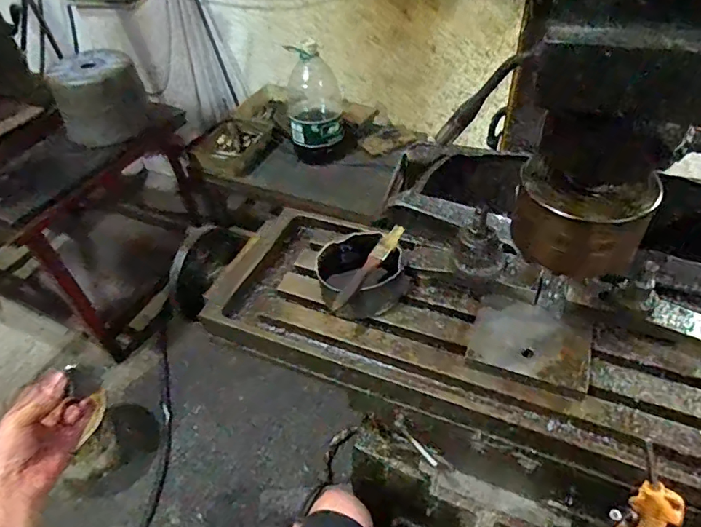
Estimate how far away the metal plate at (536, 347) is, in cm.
54.6
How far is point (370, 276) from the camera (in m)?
0.584
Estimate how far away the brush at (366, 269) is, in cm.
59.1
